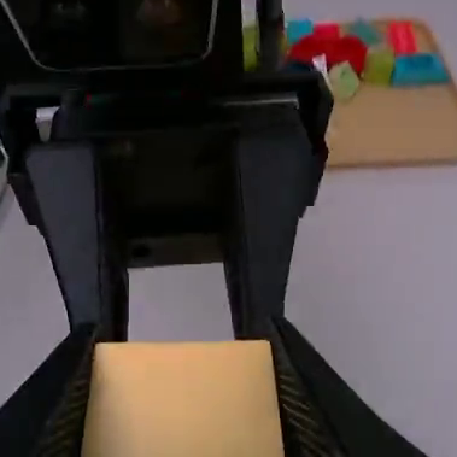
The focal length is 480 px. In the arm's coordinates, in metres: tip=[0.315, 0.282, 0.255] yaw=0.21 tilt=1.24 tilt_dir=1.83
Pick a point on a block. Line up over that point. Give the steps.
Block: pixel (183, 403)
Where the gripper would land: (188, 346)
Error right in the picture ≈ -0.001 m
Error up in the picture ≈ -0.012 m
Picture right, in the arm's axes = (cos(yaw), sin(yaw)) = (cos(0.21), sin(0.21)) = (0.978, 0.208)
Picture up, in the arm's axes = (-sin(yaw), cos(yaw)) = (-0.208, 0.978)
Move = error right × picture right + error up × picture up = -0.001 × (0.978, 0.208) + (-0.012) × (-0.208, 0.978) = (0.002, -0.012) m
Goal = tip + move = (0.315, 0.282) + (0.002, -0.012) = (0.317, 0.270) m
Distance to move = √(0.002² + (-0.012)²) = 0.012 m
Lined up to begin with (within 0.02 m)? 0.012 < 0.02, so yes
